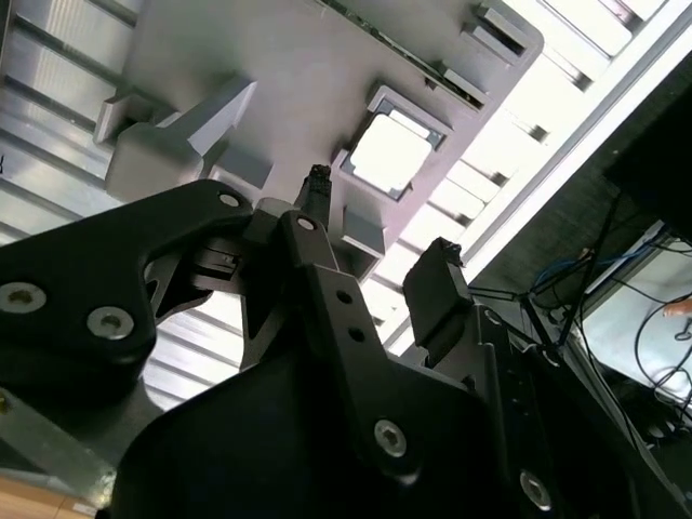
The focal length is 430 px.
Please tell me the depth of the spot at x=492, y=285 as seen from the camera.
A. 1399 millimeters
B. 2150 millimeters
A

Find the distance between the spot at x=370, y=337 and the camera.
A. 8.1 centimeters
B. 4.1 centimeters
A

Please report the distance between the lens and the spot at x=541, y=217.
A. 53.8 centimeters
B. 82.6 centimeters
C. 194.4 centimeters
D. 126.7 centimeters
D

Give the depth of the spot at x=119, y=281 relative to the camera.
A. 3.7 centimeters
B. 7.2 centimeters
B

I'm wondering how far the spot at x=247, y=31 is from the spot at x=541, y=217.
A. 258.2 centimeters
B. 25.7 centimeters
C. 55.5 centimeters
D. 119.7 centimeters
D

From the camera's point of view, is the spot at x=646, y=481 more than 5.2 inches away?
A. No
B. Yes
A

